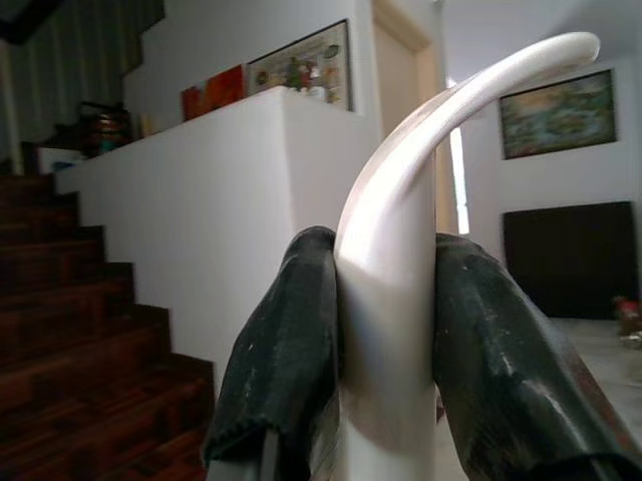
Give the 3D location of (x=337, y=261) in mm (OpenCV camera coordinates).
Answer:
(3, 5, 77)

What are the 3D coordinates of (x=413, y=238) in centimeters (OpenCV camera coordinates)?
(1.6, 0.1, 7.2)

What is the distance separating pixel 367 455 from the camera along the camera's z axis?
0.271 ft

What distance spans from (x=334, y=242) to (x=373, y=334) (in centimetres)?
2.0

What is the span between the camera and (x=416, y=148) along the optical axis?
70 millimetres

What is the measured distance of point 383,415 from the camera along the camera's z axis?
80 mm

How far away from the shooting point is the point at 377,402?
7.9 centimetres

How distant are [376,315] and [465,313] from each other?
0.02 metres

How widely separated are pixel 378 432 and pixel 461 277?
1.42 inches

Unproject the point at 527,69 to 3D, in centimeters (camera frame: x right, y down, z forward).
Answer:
(3.5, -2.8, 7.0)

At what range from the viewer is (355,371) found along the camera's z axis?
3.10 inches

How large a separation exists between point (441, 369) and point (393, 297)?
1.4 cm

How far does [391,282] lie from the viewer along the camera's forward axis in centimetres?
7.3

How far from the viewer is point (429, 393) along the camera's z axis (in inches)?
3.21

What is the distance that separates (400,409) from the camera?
7.9 centimetres

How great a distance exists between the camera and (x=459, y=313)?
0.215 ft
